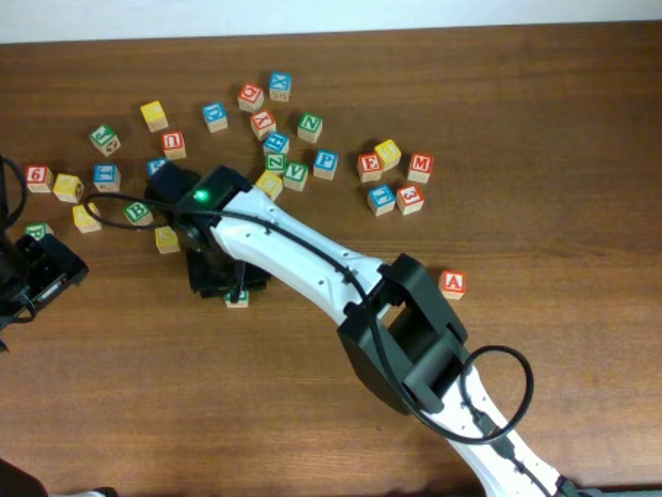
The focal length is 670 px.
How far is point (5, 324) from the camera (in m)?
0.661
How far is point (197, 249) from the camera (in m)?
0.686
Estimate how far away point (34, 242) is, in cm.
70.2
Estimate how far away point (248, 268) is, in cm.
82.6
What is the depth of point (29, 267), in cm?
66.4
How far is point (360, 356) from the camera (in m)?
0.546
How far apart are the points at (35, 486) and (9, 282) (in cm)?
22.5
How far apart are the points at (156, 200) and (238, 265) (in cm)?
12.1
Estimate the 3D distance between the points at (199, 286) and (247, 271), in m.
0.062
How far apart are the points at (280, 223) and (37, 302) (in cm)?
26.9
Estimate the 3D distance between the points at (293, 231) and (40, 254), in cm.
28.0
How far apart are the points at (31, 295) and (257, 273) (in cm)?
26.9
